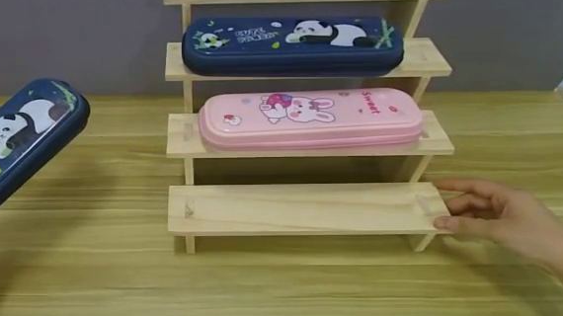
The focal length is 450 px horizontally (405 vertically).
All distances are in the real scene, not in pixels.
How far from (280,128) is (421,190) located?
0.619ft

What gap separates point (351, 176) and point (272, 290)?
182 millimetres

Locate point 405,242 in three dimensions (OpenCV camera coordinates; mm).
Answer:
(135, 104, 540)

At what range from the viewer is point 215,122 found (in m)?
0.434

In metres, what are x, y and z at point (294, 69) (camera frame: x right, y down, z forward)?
(0.012, -0.095, 0.440)

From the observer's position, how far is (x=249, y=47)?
433 millimetres

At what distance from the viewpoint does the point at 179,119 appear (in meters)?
0.484

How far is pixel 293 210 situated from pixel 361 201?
0.248 feet

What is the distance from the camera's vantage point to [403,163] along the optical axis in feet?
1.823

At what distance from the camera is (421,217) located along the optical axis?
1.652ft

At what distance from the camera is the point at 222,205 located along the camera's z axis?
48.0cm

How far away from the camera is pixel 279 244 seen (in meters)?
0.516

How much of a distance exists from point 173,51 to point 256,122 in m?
0.132

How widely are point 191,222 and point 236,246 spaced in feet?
0.238

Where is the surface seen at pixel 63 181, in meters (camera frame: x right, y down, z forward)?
(-0.279, 0.035, 0.533)

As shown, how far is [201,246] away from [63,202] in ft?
0.596

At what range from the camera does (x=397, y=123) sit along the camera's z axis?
462mm

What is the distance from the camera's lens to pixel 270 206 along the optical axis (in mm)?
489
